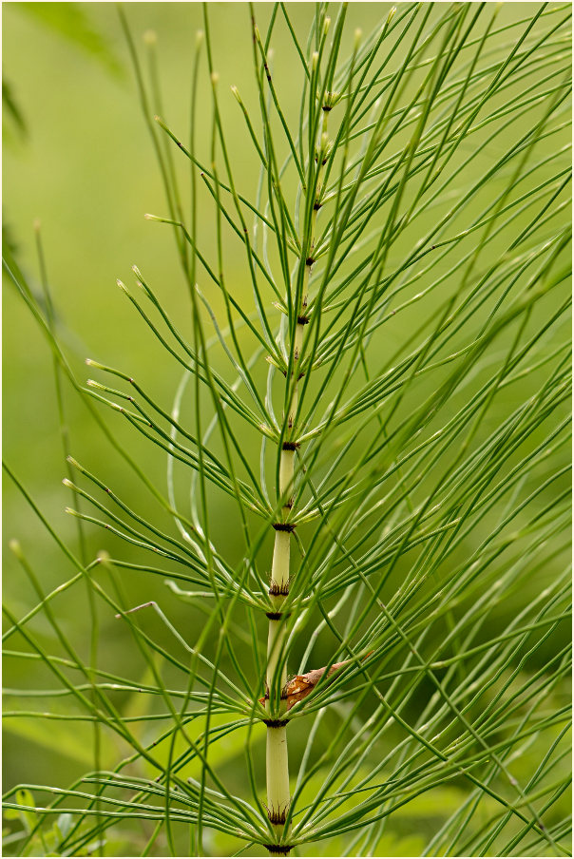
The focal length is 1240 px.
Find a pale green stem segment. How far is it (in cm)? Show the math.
Location: (283, 575)
Edges: (277, 854), (323, 119)
Size in the image = √((323 − 277)² + (854 − 119)²) = 736 px
True size ≈ 29.0 cm
Depth = focal length × true size / size in the image = 1240 × 29.0 / 736 = 48.9 cm
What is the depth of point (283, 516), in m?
0.497
